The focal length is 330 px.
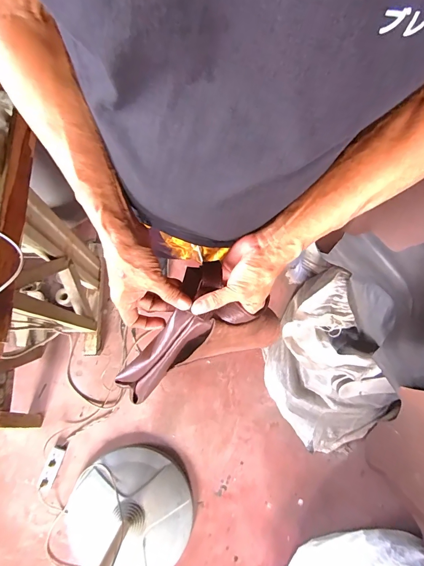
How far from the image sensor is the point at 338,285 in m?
1.007

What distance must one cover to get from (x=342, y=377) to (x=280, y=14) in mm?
1066

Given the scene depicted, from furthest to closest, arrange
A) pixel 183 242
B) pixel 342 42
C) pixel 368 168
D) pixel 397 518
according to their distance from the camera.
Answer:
pixel 397 518 → pixel 183 242 → pixel 368 168 → pixel 342 42

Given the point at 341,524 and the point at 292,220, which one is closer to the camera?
the point at 292,220

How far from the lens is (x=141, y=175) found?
0.307 m

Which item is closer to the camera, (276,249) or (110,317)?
(276,249)

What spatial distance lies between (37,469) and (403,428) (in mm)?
1215

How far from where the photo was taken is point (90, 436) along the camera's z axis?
120.3 centimetres

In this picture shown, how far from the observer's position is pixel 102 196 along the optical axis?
0.350 meters

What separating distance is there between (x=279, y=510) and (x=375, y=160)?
1.268 m

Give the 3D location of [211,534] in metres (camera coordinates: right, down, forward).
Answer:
(-0.002, 0.879, 1.168)

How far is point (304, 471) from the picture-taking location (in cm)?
122.7

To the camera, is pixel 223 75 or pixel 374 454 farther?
pixel 374 454

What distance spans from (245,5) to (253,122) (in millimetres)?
74

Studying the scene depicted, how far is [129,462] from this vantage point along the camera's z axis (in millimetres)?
1158

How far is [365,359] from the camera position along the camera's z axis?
0.999 meters

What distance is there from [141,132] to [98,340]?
1.106 m

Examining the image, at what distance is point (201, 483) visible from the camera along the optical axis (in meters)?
1.197

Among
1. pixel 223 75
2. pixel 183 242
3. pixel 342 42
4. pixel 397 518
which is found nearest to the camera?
pixel 342 42

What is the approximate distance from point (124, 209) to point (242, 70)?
0.661 feet

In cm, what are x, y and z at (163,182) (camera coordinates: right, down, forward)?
(-4.4, -9.1, 30.2)

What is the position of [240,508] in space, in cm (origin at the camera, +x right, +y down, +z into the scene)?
(10.1, 80.3, 119.1)

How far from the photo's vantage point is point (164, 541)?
110.4 centimetres
